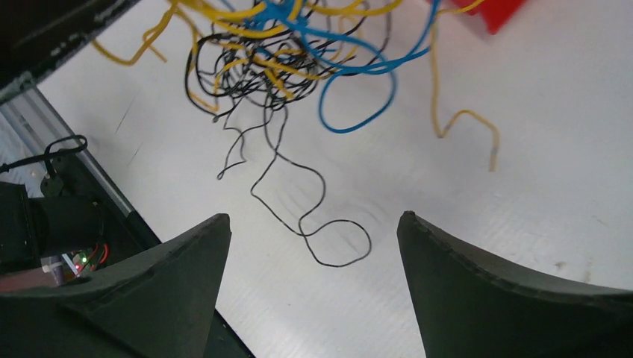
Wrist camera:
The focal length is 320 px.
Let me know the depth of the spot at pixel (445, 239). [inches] 4 inches
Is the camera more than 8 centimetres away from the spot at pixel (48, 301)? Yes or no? no
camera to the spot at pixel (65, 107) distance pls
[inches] 16 inches
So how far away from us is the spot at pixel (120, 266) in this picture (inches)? 3 inches
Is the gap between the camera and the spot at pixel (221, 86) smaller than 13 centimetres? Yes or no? no
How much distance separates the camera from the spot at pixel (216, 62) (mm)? 310 millimetres
